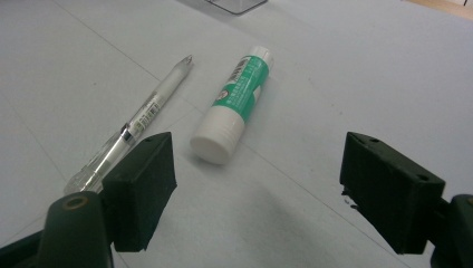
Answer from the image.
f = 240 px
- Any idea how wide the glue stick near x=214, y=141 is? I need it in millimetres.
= 23
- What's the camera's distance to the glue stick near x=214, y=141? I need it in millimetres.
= 134
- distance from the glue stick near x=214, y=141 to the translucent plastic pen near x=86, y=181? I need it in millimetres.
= 80
